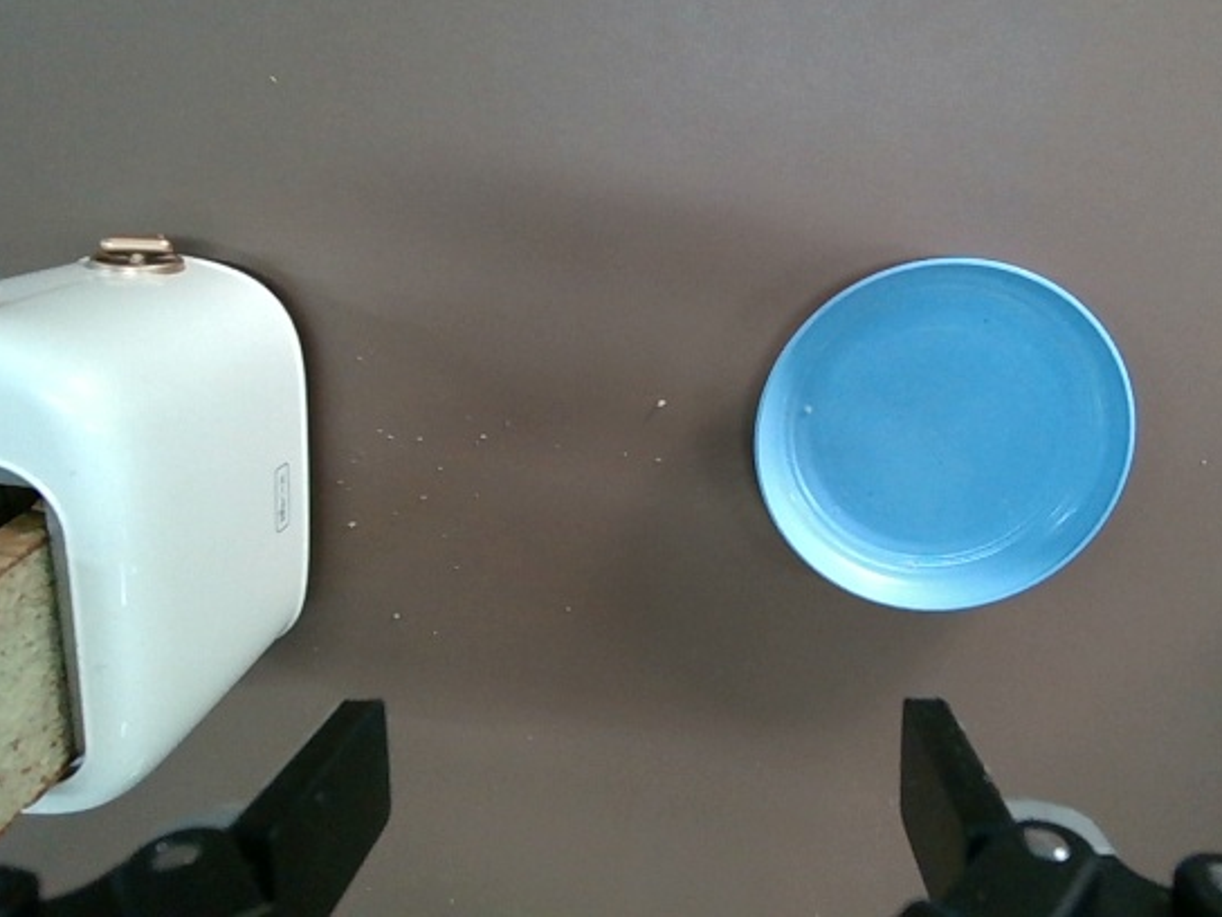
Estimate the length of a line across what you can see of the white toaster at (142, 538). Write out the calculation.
True size ≈ 25.0 cm
Edges: (142, 237), (142, 776)
Apparent size = 776 − 237 = 539 px
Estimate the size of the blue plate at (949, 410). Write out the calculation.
True size ≈ 19.6 cm
Edges: (776, 518), (1116, 348)
Apparent size = √((1116 − 776)² + (518 − 348)²) = 380 px
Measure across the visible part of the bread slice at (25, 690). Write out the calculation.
True size ≈ 11.8 cm
Edges: (25, 513), (25, 805)
Apparent size = 805 − 513 = 292 px
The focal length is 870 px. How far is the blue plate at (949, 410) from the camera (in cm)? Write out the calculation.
Distance = focal length × true size ÷ apparent size = 870 × 19.6 ÷ 380 = 44.9 cm
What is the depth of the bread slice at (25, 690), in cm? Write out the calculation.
Distance = focal length × true size ÷ apparent size = 870 × 11.8 ÷ 292 = 35.2 cm
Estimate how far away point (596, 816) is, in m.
0.57
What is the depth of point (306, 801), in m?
0.12
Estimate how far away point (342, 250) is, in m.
0.46
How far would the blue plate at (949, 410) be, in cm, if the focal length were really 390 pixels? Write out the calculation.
Distance = focal length × true size ÷ apparent size = 390 × 19.6 ÷ 380 = 20.1 cm
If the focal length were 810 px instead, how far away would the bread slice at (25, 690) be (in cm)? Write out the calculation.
Distance = focal length × true size ÷ apparent size = 810 × 11.8 ÷ 292 = 32.7 cm
